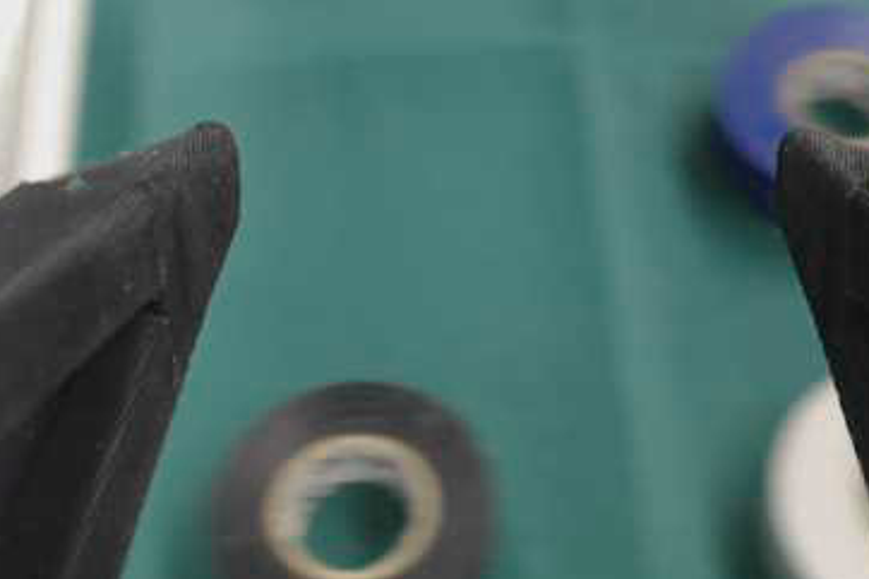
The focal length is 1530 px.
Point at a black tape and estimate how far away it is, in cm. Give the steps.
Position in the image: (361, 412)
Edges: (214, 502), (490, 498)
Apparent size = √((490 − 214)² + (502 − 498)²) = 276 px
True size ≈ 6.5 cm
Distance = focal length × true size ÷ apparent size = 1530 × 6.5 ÷ 276 = 36.0 cm
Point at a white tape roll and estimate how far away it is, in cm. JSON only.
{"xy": [831, 563], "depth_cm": 35.5}
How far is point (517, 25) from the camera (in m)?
0.49
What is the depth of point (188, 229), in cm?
14.9
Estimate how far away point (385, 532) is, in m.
0.38
